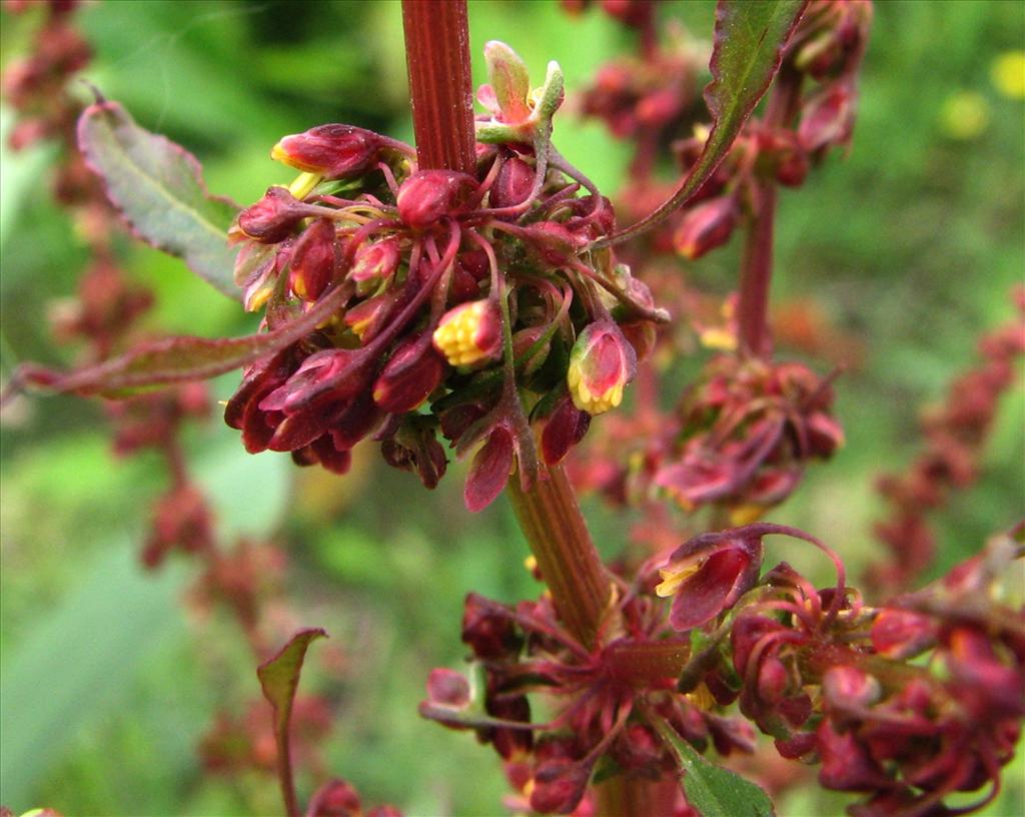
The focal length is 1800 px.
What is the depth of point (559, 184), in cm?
7.2
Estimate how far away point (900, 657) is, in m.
0.061
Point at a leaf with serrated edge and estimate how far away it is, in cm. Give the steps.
Pixel: (177, 358)
Edge pixels: (14, 389), (349, 294)
Size in the image = √((349 - 14)² + (389 - 294)²) = 348 px
True size ≈ 1.2 cm
Distance = focal length × true size / size in the image = 1800 × 1.2 / 348 = 6.2 cm
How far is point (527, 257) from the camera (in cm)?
6.9
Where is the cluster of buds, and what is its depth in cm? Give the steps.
Pixel: (438, 297)
Edge pixels: (225, 413), (611, 227)
Size in the image = √((611 - 225)² + (413 - 227)²) = 428 px
True size ≈ 1.6 cm
Distance = focal length × true size / size in the image = 1800 × 1.6 / 428 = 6.7 cm
